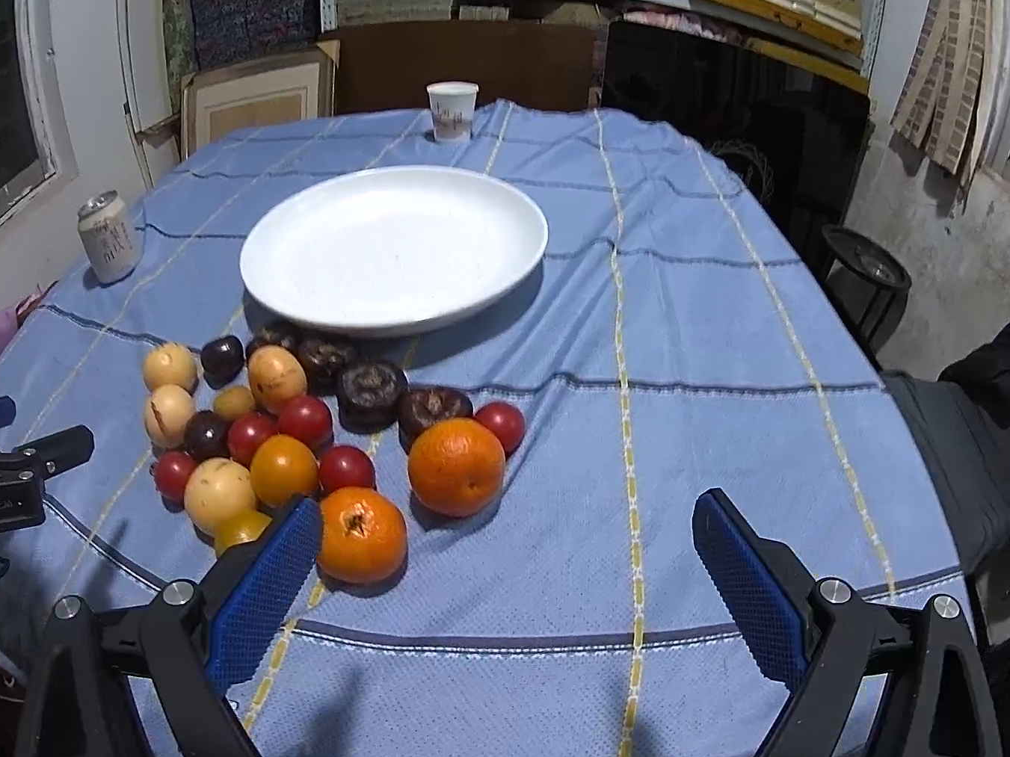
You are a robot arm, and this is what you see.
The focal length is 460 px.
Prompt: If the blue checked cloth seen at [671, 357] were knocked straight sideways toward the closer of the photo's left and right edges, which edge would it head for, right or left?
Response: right

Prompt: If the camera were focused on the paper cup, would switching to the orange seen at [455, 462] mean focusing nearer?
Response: yes

